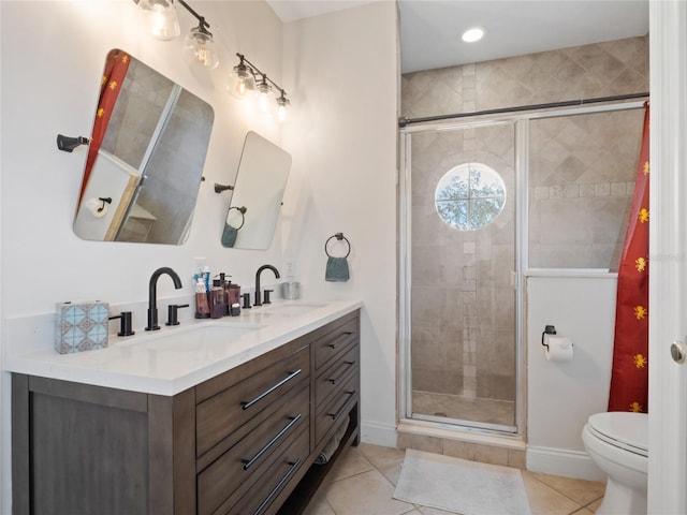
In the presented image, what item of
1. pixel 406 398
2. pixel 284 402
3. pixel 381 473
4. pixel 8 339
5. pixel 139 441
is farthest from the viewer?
pixel 406 398

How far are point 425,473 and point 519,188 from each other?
5.58ft

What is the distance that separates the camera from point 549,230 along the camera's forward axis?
2.39m

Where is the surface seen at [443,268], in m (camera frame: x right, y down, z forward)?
(0.73, 0.08, 2.66)

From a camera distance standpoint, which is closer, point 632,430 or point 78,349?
point 78,349

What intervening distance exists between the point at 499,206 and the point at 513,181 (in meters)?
0.24

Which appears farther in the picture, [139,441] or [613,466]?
[613,466]

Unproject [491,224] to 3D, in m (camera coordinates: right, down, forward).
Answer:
(1.01, -0.22, 2.50)

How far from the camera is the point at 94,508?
36.1 inches

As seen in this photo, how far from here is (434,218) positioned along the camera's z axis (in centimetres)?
262

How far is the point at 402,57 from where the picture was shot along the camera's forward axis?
9.64 feet

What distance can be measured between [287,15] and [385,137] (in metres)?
1.11

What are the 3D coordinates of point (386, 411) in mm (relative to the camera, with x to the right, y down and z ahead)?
(271, 960, 2283)

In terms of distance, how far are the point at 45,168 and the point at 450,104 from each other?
9.20 ft

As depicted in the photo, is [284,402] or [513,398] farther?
[513,398]

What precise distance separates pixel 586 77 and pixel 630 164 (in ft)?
2.80

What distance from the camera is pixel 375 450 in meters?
2.22

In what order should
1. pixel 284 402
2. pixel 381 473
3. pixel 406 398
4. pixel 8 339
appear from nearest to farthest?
pixel 8 339
pixel 284 402
pixel 381 473
pixel 406 398

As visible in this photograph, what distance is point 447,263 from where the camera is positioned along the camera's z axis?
2656mm

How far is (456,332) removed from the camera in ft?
8.77

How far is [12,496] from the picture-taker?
1.02 metres

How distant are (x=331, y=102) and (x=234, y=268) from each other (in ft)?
4.19

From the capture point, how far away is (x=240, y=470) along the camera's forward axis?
3.52 feet
